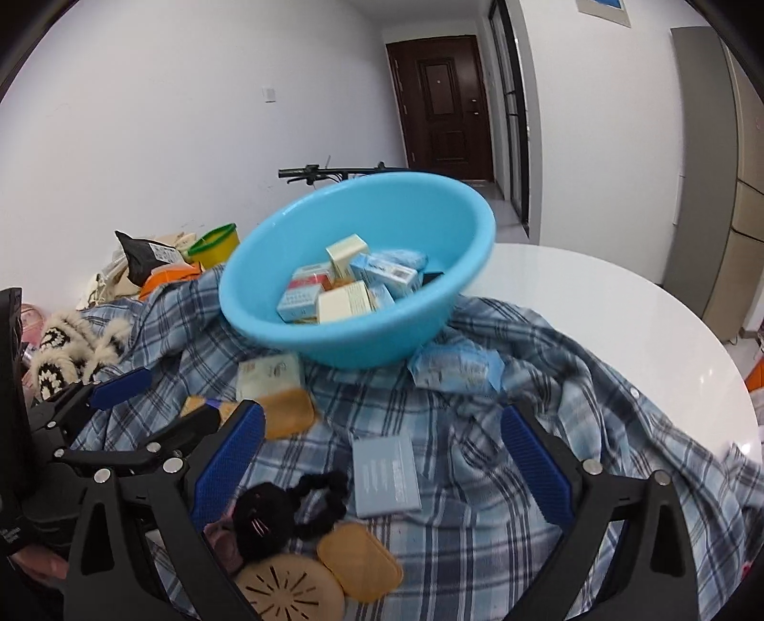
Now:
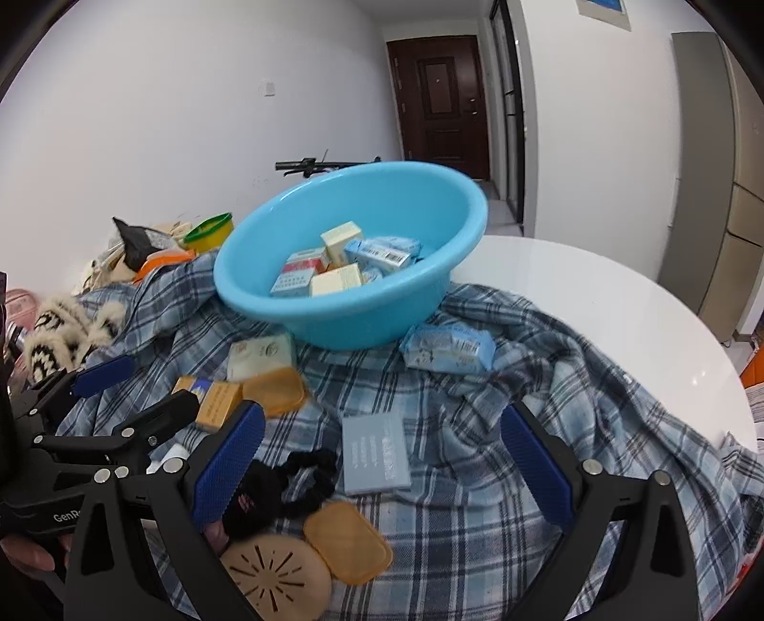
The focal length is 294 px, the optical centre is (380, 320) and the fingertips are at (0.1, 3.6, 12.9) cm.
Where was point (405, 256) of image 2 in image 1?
[412, 272]
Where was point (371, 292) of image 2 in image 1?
[381, 318]
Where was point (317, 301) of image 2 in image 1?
[326, 329]
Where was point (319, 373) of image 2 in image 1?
[328, 392]
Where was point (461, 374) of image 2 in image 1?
[470, 394]
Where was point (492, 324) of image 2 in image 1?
[500, 340]
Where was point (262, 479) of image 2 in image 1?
[275, 504]
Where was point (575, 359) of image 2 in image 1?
[583, 380]
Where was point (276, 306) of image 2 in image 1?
[284, 333]
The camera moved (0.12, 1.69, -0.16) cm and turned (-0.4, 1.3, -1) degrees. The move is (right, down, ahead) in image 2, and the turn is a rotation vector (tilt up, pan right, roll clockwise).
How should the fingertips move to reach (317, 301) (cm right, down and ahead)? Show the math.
Same point in image 1: (326, 329)
Lens distortion: small
Corrected for the turn = (326, 329) rotated by (0.4, -1.3, 1) degrees = (319, 326)
Parallax in y = 326 - 301 = 25 px
Pixels from centre = 326 - 320 = 6 px
Depth = (focal length * move down - pixels from centre * move ahead) / parallax = (294 * 1.69 - 6 * (-0.16)) / 25 = (496.86 - (-0.96)) / 25 = 497.82 / 25 = 19.9 cm
Right of the camera = (x - centre x) * depth / focal length = (317 - 380) * 19.9 / 294 = -4.3 cm
Down from the camera = (y - centre y) * depth / focal length = (301 - 320) * 19.9 / 294 = -1.3 cm
Offset = (right, down, depth) - fingertips = (-4.3, -1.3, 19.9) - (0.1, 3.6, 12.9) = (-4.4, -4.9, 7.0) cm
Between the fingers? no
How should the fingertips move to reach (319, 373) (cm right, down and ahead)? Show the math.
Same point in image 1: (328, 392)
Lens distortion: too large to triangulate
Depth by eye ~ 29.4 cm
Right of the camera = (x - centre x) * depth / focal length = (319 - 380) * 29.4 / 294 = -6.1 cm
Down from the camera = (y - centre y) * depth / focal length = (373 - 320) * 29.4 / 294 = 5.3 cm
Offset = (right, down, depth) - fingertips = (-6.1, 5.3, 29.4) - (0.1, 3.6, 12.9) = (-6.2, 1.7, 16.5) cm
Between the fingers? no
